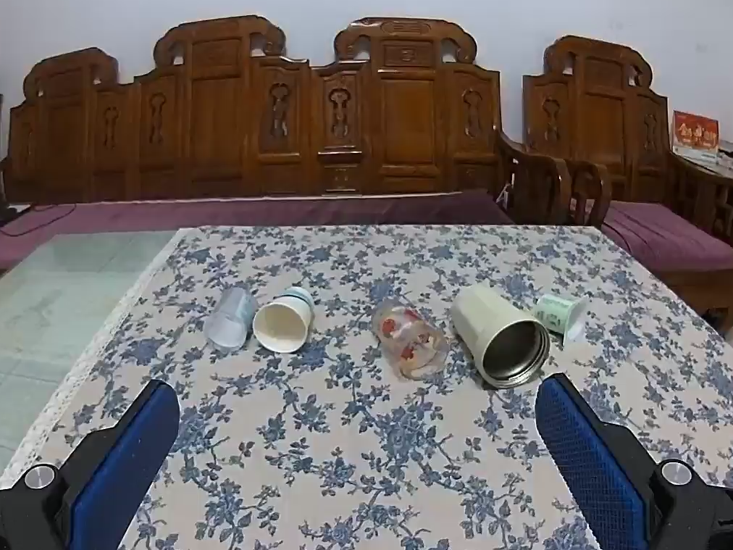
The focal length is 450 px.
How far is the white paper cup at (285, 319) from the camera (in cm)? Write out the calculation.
Physical span ~ 6.8 cm
Edges: (272, 300), (303, 344)
Apparent span = sqrt((303 - 272)**2 + (344 - 300)**2) = 54 px
Distance = focal length * physical span / apparent span = 450 * 6.8 / 54 = 56.7 cm
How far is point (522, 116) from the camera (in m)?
1.61
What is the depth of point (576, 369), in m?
0.52
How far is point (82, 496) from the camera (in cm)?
6.3
